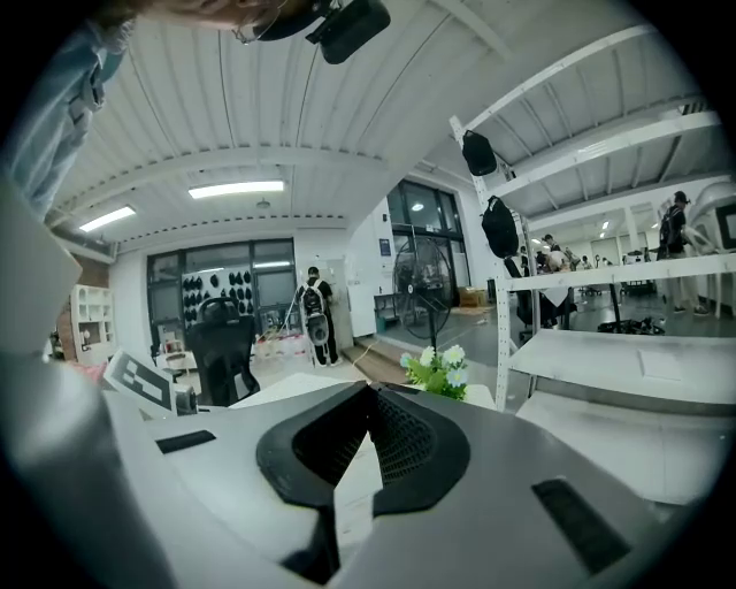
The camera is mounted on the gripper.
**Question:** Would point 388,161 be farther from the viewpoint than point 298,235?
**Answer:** Nope.

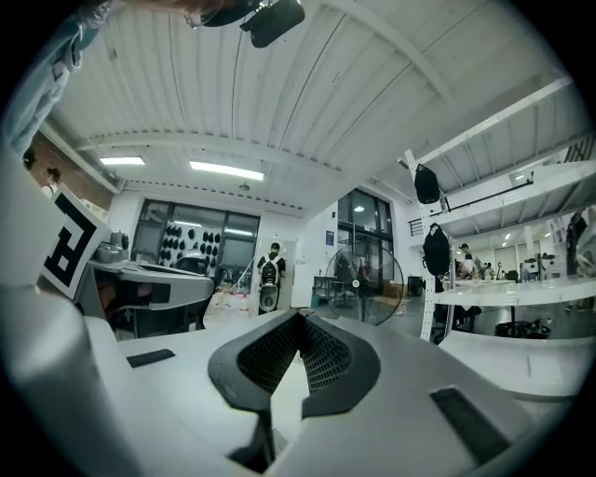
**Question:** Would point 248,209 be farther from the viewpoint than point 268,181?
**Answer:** Yep.

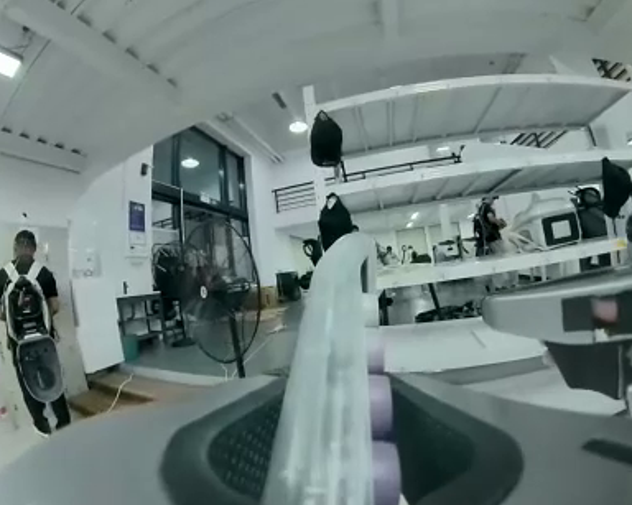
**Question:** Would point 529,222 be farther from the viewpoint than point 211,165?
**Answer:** Nope.

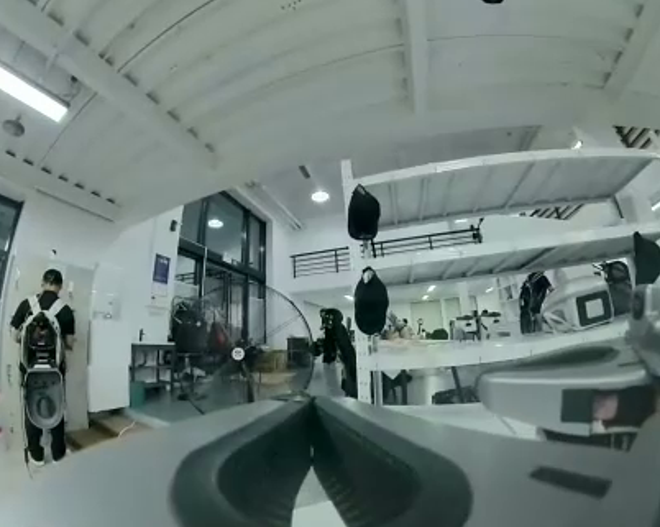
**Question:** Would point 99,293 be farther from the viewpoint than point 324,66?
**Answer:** Yep.

